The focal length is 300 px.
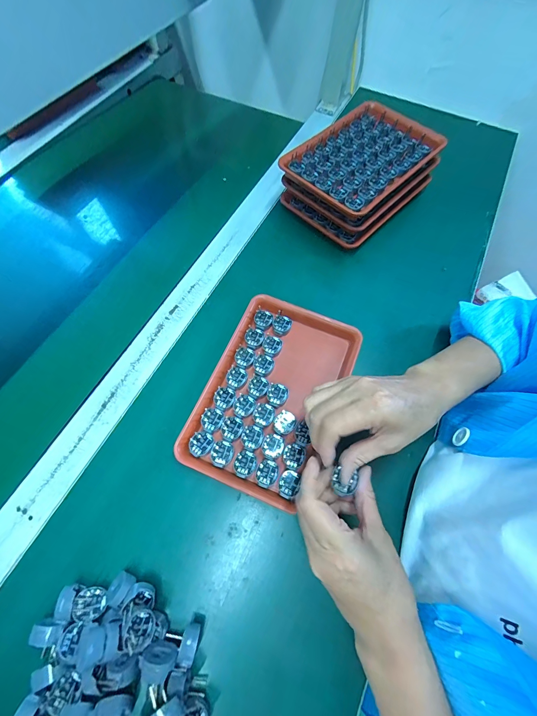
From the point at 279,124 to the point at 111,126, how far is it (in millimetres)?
500

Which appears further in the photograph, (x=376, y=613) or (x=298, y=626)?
(x=298, y=626)

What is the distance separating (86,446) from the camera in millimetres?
349

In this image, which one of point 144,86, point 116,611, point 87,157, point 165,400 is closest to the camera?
point 116,611

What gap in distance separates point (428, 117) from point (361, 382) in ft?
2.387

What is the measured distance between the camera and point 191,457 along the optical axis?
1.086 ft

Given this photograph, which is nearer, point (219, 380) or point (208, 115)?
point (219, 380)

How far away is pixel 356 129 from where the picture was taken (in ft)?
1.587

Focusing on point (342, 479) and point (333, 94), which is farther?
point (333, 94)

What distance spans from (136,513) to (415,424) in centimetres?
30.7

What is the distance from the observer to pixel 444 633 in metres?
0.225

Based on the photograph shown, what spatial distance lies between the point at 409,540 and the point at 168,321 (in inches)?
15.16

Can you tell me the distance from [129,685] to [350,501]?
24.3cm

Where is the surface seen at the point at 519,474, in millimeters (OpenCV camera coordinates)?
(200, 93, 240)

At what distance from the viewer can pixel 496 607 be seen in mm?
216

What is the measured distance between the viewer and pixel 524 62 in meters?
0.526

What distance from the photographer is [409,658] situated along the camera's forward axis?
0.219 m

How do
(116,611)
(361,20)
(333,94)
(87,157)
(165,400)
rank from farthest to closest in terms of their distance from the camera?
(87,157) > (333,94) > (361,20) > (165,400) > (116,611)

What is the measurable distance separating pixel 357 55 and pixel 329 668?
945mm

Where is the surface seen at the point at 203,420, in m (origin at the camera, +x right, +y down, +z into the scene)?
(-0.076, 0.073, 0.353)

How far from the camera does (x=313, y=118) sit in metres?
0.627

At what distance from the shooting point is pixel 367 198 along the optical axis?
0.426 m

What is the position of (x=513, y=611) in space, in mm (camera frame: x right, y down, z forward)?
(169, 174, 207)
